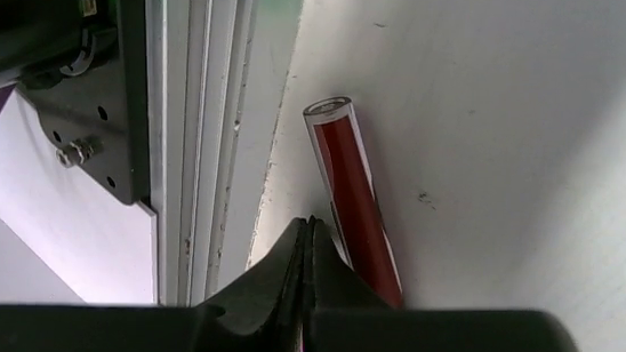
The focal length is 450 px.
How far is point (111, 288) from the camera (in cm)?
29.8
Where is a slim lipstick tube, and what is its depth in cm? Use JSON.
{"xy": [331, 122], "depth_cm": 11.2}
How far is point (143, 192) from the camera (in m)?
0.20
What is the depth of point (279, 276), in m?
0.09
